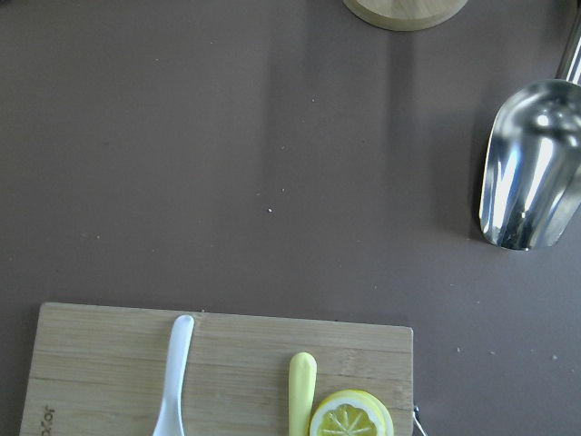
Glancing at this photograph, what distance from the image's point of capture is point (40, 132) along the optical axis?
1.405ft

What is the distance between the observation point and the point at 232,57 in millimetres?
434

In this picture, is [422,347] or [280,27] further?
[280,27]

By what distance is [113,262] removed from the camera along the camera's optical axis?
0.397 metres

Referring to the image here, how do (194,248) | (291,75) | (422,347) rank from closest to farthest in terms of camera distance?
(422,347) < (194,248) < (291,75)

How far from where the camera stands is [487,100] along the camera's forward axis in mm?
409

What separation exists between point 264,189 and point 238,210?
0.106ft

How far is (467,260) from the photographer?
380 mm

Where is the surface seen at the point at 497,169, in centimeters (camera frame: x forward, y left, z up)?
(36.7, -18.1, 4.1)

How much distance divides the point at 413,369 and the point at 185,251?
0.757ft

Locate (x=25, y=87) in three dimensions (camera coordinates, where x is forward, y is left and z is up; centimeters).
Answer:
(43.9, 27.9, 13.6)

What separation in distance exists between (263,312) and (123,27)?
334 millimetres

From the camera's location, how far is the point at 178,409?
1.146ft

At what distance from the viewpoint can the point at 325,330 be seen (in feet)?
1.175

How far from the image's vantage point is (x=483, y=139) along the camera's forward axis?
0.402m

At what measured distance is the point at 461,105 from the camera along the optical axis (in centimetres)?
41.0

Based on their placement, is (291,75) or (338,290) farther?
(291,75)

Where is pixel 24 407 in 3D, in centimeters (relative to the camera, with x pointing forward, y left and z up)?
(35.7, 22.8, -16.3)

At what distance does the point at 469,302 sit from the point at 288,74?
278mm

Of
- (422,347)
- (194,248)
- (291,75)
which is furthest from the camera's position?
(291,75)

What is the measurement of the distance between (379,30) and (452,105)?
0.358 ft

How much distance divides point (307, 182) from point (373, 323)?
144 millimetres

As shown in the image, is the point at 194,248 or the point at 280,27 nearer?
the point at 194,248
